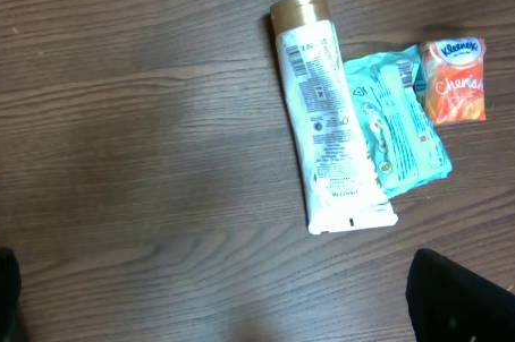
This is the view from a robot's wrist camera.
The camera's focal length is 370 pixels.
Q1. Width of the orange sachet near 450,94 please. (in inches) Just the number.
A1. 1.9

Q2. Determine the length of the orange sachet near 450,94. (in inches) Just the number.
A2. 2.7

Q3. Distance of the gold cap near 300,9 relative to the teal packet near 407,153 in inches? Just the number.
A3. 6.1

